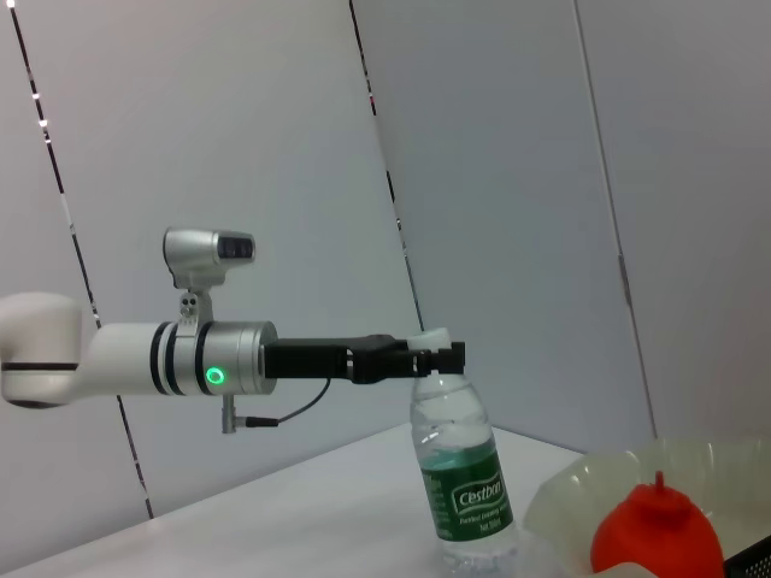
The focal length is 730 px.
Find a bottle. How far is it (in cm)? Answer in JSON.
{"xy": [453, 440], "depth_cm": 53.2}
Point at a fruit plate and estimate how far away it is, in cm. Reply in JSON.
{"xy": [724, 478], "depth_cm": 58.1}
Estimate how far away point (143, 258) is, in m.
0.878
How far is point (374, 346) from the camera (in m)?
0.551
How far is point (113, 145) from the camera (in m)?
0.860
